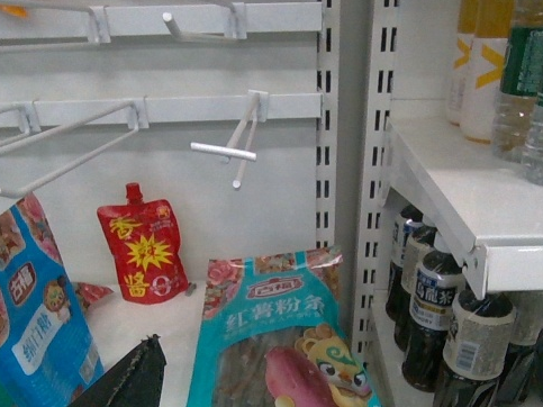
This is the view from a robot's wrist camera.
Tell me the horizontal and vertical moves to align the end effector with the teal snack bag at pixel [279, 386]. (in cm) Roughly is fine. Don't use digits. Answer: three centimetres left / twenty-seven centimetres down
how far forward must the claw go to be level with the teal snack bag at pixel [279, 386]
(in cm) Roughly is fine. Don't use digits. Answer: twenty-four centimetres
